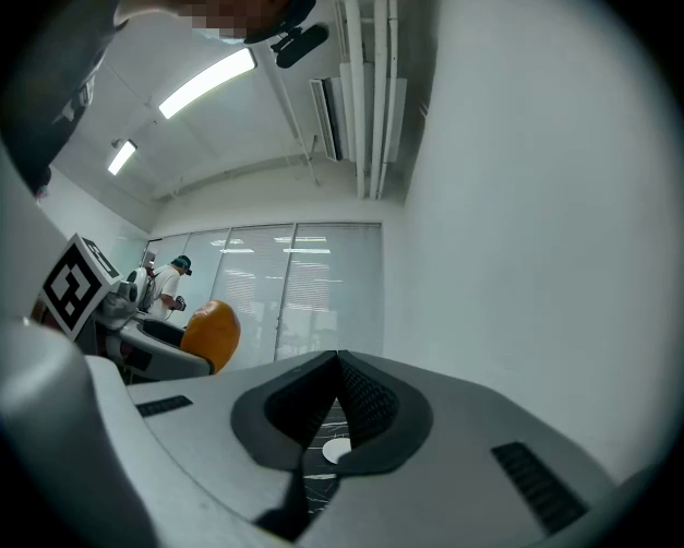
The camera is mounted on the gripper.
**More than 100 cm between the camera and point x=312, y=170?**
Yes

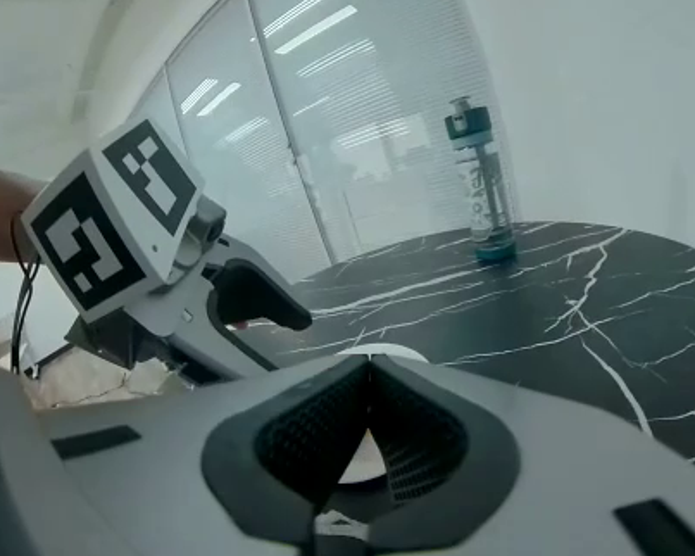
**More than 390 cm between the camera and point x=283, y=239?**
No

